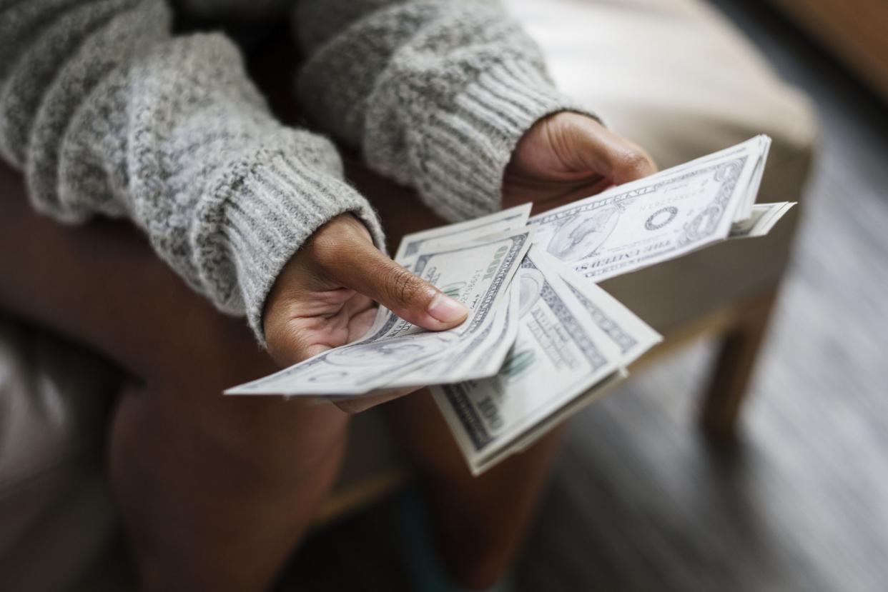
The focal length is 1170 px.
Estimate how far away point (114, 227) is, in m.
0.699
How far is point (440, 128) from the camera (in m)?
0.660
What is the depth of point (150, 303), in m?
0.677
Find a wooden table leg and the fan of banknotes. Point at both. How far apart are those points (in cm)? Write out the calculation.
Wooden table leg: at (735, 368), depth ≈ 97.9 cm
Fan of banknotes: at (536, 304), depth ≈ 57.6 cm
Gap across the image ≈ 20.6 cm
Depth gap = 97.9 - 57.6 = 40.3 cm
Distance = √(gap across the image² + depth gap²) = √(20.6² + 40.3²) = 45.3 cm
